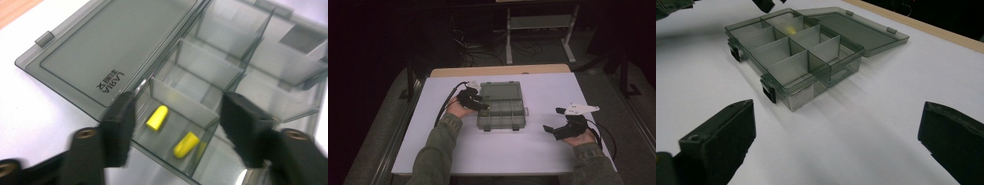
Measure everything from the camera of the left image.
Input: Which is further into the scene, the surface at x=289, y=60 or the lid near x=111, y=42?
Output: the lid near x=111, y=42
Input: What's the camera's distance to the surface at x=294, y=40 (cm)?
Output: 19.3 centimeters
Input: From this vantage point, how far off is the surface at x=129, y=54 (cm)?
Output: 19.4 centimeters
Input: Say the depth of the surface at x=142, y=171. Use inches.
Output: 5.8 inches
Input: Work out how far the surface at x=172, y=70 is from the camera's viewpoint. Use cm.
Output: 18.8 centimeters
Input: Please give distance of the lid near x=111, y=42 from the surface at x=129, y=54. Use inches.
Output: 1.1 inches
